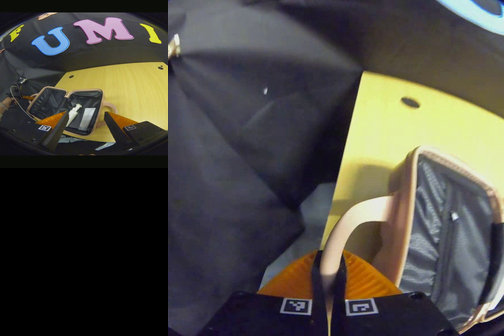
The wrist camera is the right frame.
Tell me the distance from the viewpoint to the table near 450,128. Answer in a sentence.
The table near 450,128 sits 394 millimetres from the camera.
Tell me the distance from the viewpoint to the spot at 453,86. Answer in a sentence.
The spot at 453,86 sits 428 millimetres from the camera.
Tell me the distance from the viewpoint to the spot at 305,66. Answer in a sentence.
The spot at 305,66 sits 412 millimetres from the camera.
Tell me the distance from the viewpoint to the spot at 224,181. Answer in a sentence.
The spot at 224,181 sits 359 millimetres from the camera.
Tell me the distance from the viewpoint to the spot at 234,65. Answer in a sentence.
The spot at 234,65 sits 289 millimetres from the camera.
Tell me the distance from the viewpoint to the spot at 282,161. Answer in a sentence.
The spot at 282,161 sits 569 millimetres from the camera.
